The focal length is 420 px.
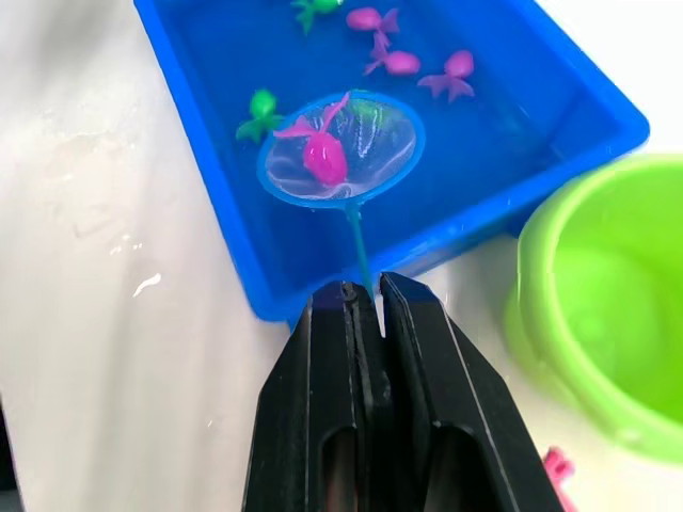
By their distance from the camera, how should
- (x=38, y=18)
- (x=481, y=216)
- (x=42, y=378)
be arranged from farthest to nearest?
(x=38, y=18)
(x=42, y=378)
(x=481, y=216)

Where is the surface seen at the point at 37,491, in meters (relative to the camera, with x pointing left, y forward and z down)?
(0.164, 0.224, 0.128)

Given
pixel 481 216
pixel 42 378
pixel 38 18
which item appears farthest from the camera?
pixel 38 18

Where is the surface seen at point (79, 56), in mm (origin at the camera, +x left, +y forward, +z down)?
(220, 347, -166)

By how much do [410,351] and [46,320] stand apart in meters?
0.286

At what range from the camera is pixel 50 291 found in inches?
10.83

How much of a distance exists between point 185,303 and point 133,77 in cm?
19.7

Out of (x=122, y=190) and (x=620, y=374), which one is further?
(x=122, y=190)

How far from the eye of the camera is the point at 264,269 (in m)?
0.183

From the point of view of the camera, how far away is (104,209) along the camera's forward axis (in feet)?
0.958

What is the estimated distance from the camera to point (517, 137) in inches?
9.83

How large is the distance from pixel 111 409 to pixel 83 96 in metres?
0.245

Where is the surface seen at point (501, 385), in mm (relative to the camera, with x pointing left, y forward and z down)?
(-24, 63, 20)

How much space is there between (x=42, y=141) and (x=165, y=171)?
11.4 centimetres

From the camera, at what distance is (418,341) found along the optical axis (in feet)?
0.217

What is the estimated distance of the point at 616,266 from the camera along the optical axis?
215 mm

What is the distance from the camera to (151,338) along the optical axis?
0.254 metres

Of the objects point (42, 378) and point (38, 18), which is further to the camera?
point (38, 18)

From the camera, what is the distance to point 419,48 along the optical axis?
0.929 ft

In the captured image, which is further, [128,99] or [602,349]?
[128,99]

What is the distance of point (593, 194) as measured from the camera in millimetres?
168

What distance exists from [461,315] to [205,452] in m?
0.157

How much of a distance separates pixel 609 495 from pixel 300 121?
22.2 centimetres
